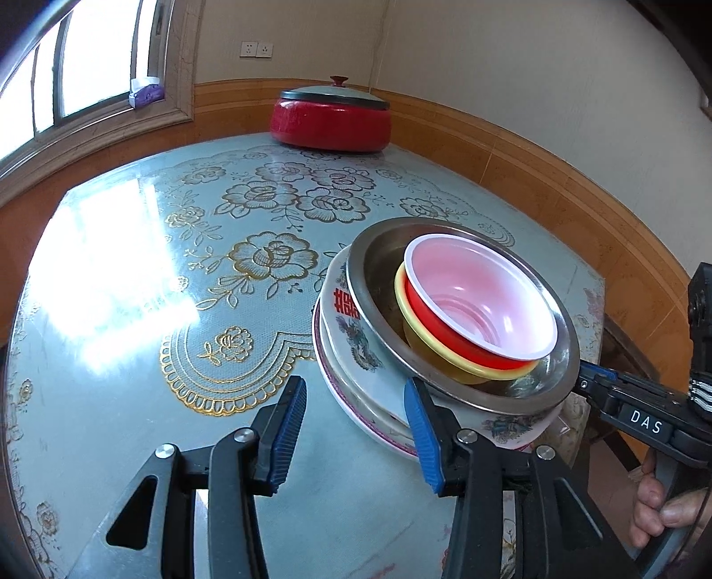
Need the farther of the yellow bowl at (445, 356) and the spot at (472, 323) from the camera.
the spot at (472, 323)

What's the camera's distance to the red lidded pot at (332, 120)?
51.2 cm

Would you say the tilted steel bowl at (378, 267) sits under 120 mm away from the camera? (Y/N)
N

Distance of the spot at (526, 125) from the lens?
87.8 cm

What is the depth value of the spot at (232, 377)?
17.6 cm

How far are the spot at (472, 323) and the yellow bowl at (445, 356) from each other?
7.7 cm

